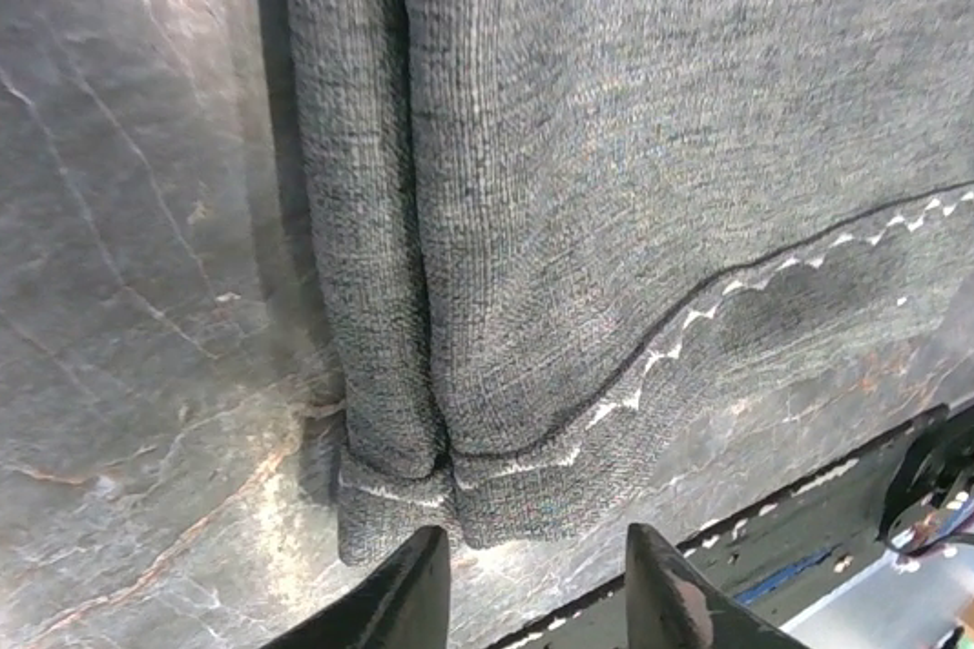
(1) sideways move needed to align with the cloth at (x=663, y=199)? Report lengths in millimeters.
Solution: 28 millimeters right
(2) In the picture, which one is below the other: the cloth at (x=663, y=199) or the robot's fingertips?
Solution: the robot's fingertips
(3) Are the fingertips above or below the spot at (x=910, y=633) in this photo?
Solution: above
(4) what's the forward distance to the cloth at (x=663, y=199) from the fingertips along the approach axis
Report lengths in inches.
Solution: ~2.7 inches
